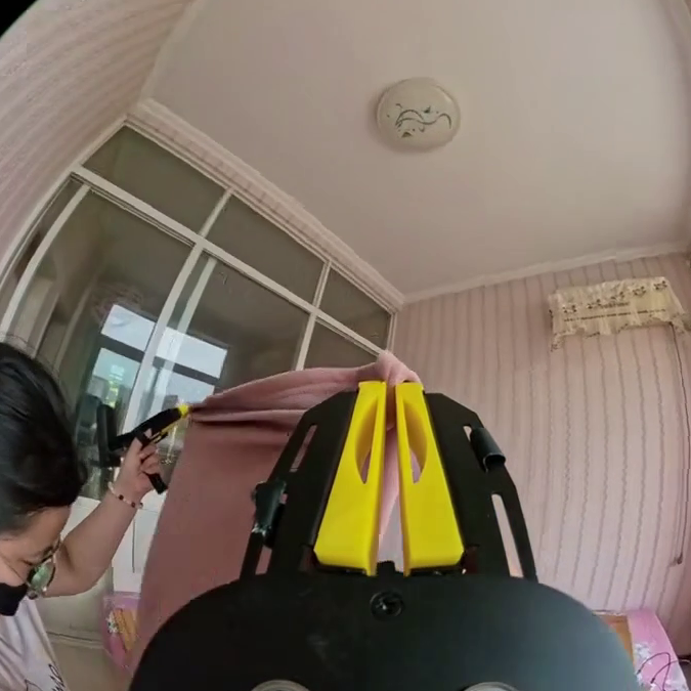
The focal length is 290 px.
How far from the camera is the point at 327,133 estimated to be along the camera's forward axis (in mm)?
1601

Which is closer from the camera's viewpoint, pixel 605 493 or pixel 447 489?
pixel 447 489

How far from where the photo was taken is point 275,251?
7.287ft

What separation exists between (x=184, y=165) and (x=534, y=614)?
2522 millimetres

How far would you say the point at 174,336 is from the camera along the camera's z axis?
1646 mm

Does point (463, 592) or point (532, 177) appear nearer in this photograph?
point (463, 592)

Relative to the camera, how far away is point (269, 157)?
6.016 feet

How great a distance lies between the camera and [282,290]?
86.53 inches

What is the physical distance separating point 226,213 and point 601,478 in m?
3.143

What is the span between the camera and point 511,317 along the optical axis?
2.117 meters

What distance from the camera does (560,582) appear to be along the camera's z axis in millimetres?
1044

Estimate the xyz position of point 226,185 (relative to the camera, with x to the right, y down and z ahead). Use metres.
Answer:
(-0.926, -1.217, 1.953)

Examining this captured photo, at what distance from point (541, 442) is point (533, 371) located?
53.8 centimetres

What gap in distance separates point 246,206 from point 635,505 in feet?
11.171

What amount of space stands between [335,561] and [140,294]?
6.494ft

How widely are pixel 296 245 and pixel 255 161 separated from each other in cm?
76.0

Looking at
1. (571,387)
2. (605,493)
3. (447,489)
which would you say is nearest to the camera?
(447,489)

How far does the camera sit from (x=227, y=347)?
187.5 centimetres

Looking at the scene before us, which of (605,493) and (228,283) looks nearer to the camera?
(605,493)

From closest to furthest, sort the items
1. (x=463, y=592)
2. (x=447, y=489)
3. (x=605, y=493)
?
(x=463, y=592), (x=447, y=489), (x=605, y=493)

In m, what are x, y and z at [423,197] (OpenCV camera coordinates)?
(0.523, -1.080, 1.883)

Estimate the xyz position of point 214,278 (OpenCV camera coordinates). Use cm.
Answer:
(-90.2, -46.4, 187.2)

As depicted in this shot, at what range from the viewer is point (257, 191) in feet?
6.649
